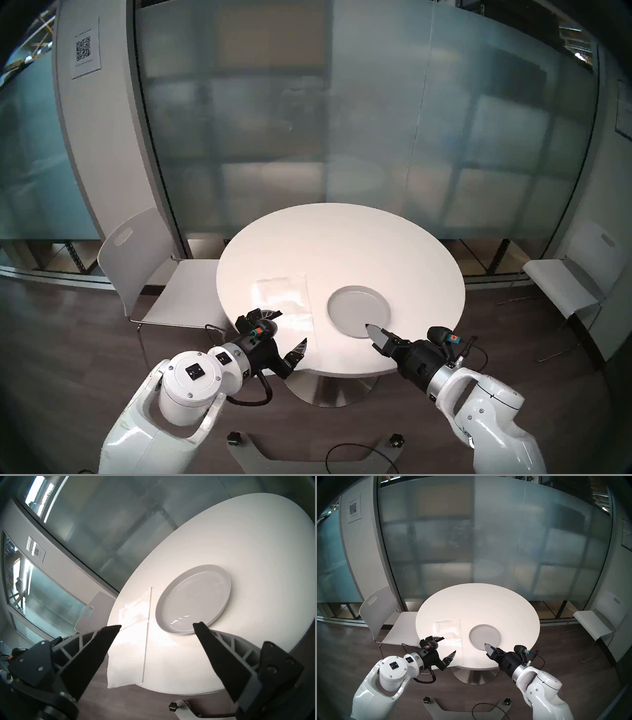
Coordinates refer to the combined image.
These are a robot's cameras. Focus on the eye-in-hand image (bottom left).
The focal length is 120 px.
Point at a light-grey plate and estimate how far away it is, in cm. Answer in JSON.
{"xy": [194, 598], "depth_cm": 26.5}
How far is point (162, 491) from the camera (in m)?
0.729
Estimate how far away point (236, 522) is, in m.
0.338
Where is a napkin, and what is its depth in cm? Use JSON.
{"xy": [133, 646], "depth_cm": 31.0}
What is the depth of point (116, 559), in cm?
114.2
